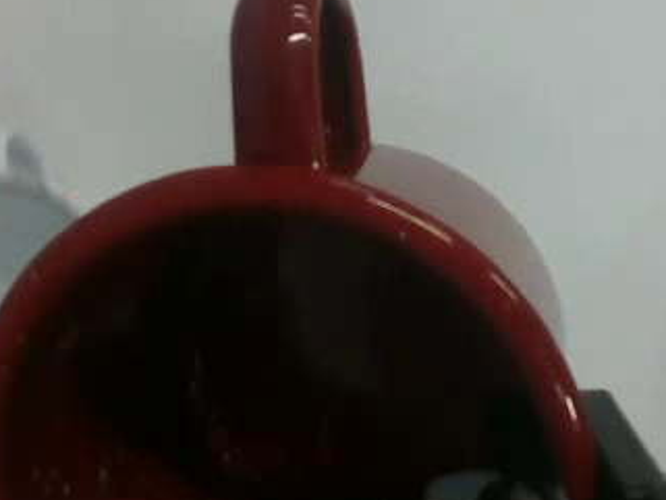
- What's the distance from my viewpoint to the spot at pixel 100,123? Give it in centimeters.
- I'd say 44.1 centimeters.
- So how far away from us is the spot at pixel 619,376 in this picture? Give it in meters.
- It's about 0.396 meters away.
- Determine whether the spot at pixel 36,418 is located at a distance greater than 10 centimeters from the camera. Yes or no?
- Yes
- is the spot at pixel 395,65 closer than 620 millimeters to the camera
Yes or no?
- Yes
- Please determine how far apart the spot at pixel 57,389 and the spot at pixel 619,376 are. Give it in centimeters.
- I get 24.1 centimeters.
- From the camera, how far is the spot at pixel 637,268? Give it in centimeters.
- 40.1 centimeters.
